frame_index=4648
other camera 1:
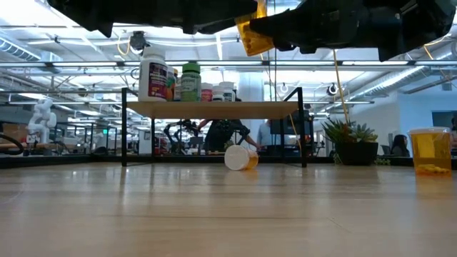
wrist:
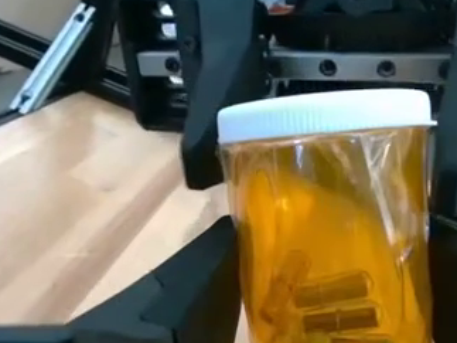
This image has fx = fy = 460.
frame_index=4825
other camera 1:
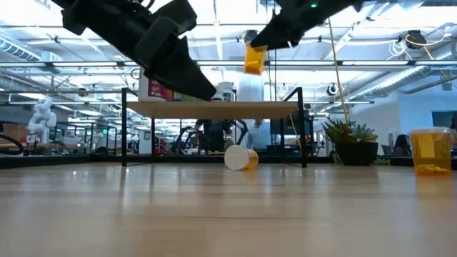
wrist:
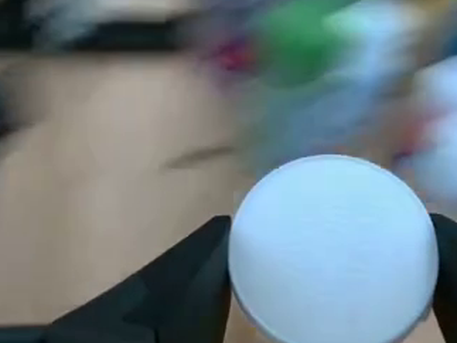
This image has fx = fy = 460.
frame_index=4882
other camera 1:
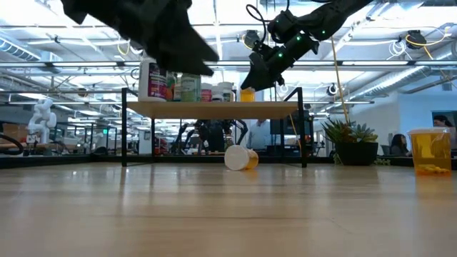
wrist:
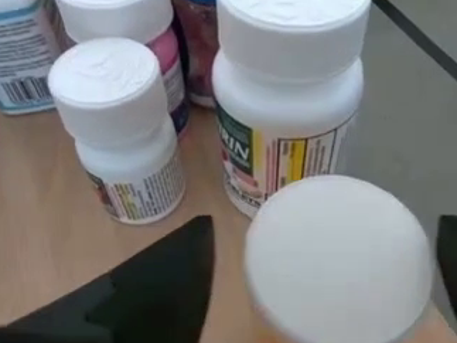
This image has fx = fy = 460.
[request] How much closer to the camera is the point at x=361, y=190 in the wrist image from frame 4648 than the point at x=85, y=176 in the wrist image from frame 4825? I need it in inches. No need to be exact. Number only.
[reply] 14
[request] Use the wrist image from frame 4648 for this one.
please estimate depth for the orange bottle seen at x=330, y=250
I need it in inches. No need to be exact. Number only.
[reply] 3
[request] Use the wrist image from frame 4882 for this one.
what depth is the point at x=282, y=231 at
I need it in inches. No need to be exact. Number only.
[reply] 4
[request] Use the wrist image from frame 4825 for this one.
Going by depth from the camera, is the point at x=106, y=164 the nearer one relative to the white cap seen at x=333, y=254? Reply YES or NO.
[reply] NO.
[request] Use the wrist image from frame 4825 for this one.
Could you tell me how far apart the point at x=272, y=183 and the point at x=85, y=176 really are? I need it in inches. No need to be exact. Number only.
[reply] 15
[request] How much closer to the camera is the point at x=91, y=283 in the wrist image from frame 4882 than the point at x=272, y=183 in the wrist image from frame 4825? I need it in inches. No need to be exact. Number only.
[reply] 1
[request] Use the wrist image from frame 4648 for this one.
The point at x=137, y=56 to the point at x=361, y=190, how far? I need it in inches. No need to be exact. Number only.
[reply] 5
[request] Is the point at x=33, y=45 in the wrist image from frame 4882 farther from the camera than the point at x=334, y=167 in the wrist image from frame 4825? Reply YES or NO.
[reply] YES.
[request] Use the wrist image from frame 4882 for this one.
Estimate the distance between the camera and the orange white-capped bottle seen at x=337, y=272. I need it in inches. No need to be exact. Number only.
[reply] 4
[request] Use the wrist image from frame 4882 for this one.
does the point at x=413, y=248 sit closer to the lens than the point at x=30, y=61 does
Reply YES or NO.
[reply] YES.
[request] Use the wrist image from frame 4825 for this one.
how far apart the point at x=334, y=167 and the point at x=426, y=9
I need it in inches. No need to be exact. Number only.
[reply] 10
